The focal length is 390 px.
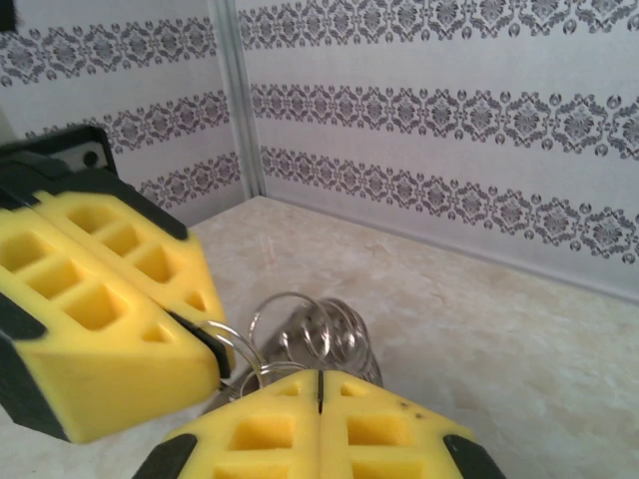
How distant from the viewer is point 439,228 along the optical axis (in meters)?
0.666

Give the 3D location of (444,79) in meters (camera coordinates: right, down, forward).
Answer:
(0.179, -0.236, 0.559)

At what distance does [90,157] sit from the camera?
0.479 ft

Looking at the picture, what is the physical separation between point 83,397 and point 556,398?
42.5 cm

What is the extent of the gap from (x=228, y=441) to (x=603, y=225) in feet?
1.907

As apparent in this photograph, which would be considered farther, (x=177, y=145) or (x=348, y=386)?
(x=177, y=145)

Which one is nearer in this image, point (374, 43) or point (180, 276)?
point (180, 276)

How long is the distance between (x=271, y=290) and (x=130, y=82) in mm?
453

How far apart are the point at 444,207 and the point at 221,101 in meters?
0.513

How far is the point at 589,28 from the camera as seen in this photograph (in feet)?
1.416

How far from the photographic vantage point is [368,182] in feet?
2.391

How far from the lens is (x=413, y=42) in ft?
1.860

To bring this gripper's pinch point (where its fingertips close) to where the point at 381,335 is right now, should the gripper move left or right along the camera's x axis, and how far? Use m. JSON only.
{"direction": "right", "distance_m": 0.075}

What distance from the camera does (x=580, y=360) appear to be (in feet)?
1.364

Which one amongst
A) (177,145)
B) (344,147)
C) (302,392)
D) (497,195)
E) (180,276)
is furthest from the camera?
(177,145)

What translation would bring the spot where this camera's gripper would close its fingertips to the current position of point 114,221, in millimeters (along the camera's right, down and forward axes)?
(-58, -42, 16)

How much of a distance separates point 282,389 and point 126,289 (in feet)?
0.147

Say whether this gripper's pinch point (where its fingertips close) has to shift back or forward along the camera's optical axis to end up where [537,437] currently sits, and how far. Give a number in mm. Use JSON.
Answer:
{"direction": "forward", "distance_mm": 253}

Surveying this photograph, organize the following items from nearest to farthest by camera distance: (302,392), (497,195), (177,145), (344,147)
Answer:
(302,392)
(497,195)
(344,147)
(177,145)

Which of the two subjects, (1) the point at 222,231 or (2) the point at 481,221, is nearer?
(2) the point at 481,221

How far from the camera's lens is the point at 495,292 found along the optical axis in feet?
1.730

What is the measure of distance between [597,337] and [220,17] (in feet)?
2.671

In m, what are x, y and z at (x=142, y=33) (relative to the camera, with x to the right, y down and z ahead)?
(-0.310, -0.367, 0.678)

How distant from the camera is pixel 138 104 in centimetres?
70.7

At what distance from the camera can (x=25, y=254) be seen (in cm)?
9.5

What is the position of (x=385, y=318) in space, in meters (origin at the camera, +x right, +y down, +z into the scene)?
(0.085, 0.096, 0.503)

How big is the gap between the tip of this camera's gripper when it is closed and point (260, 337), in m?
0.418
